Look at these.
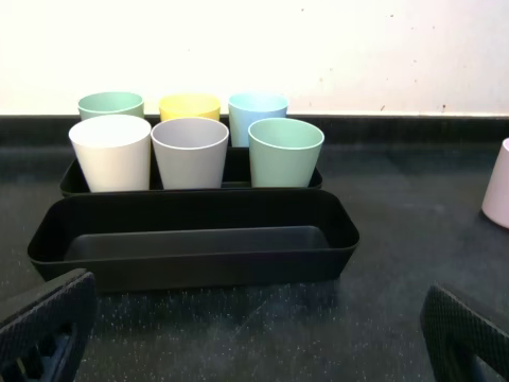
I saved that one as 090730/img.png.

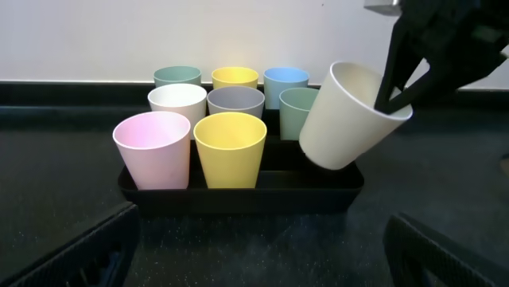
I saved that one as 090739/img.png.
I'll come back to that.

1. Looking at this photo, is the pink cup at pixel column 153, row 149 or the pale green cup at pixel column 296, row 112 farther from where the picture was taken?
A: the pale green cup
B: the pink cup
A
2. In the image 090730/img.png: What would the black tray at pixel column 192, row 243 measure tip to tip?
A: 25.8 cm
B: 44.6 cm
A
